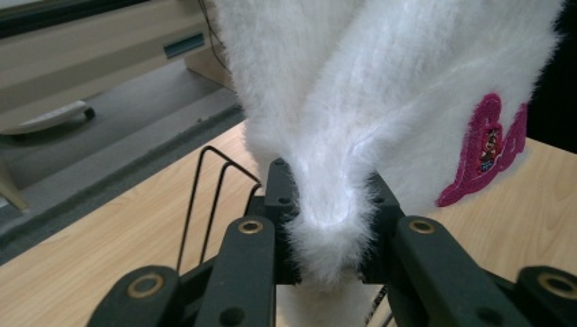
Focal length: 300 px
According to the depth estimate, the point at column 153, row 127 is 153.1 cm from the camera.
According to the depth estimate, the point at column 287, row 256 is 8.3 cm from the camera.
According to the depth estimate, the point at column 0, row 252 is 103.7 cm from the camera.
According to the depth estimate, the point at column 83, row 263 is 35.0 cm from the camera.
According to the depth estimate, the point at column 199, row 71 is 191.9 cm from the camera.
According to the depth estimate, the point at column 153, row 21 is 123.0 cm from the camera.
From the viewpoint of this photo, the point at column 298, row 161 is 9.7 cm away.
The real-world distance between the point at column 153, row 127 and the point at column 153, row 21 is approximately 52.6 cm.
